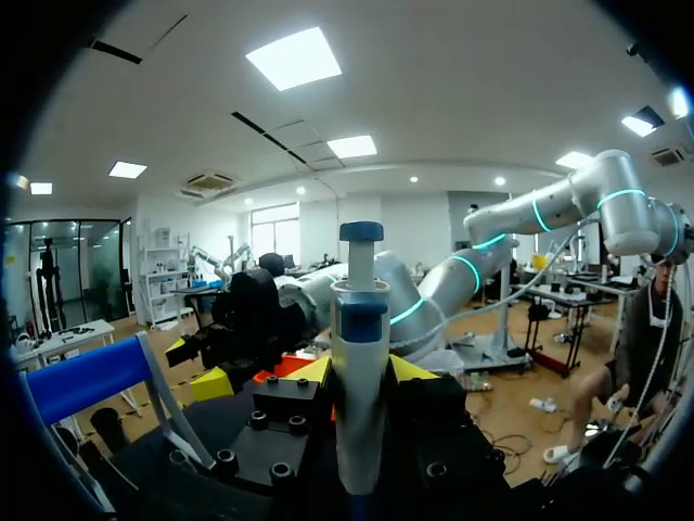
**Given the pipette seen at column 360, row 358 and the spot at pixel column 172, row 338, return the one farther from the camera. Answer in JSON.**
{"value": "spot at pixel column 172, row 338"}

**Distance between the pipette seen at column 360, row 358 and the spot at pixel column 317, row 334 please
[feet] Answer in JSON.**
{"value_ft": 0.8}

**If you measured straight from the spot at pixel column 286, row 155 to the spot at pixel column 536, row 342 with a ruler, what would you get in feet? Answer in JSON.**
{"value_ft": 14.2}

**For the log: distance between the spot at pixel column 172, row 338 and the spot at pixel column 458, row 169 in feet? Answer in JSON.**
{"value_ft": 18.0}

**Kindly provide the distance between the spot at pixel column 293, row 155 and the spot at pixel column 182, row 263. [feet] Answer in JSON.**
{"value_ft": 10.8}

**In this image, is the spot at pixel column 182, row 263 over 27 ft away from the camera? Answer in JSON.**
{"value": false}

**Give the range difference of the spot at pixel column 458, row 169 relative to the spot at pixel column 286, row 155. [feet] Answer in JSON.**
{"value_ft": 1.6}

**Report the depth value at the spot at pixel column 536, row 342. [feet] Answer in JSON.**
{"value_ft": 7.2}

